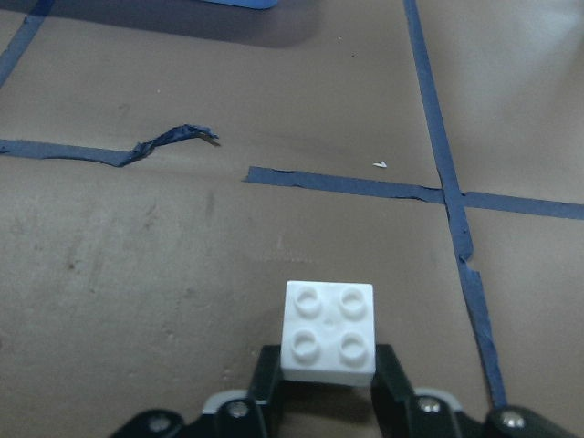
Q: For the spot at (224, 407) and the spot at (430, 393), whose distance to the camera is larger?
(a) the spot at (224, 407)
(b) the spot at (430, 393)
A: b
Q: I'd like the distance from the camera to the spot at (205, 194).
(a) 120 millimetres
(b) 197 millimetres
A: b
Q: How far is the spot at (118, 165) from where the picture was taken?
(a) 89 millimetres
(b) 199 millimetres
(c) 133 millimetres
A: b
